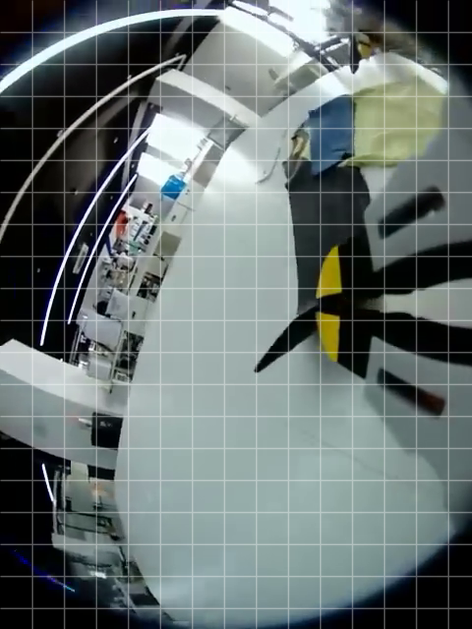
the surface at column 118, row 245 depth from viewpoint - 5.28 metres
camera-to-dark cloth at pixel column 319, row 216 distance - 0.26 metres
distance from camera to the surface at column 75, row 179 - 2.49 metres
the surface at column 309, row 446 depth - 0.16 metres
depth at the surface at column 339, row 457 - 0.13 metres
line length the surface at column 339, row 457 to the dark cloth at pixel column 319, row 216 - 0.29 metres
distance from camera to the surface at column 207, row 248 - 0.59 metres
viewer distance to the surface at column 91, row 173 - 2.98 metres
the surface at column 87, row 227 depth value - 4.36 metres
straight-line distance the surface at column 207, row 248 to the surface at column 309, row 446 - 0.55 metres
